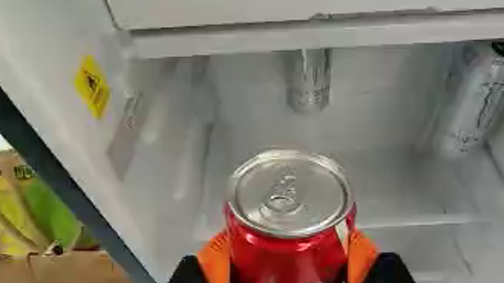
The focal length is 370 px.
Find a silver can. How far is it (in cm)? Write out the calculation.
Location: (483, 80)
Opposite edges: (449, 82), (501, 111)
Apparent size = sqrt((501 - 449)^2 + (111 - 82)^2) = 60 px
Physical size ≈ 6.6 cm
Distance from the camera = focal length * physical size / apparent size = 370 * 6.6 / 60 = 40.7 cm
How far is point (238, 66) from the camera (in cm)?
56.8
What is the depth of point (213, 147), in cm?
54.0
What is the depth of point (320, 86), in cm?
52.8
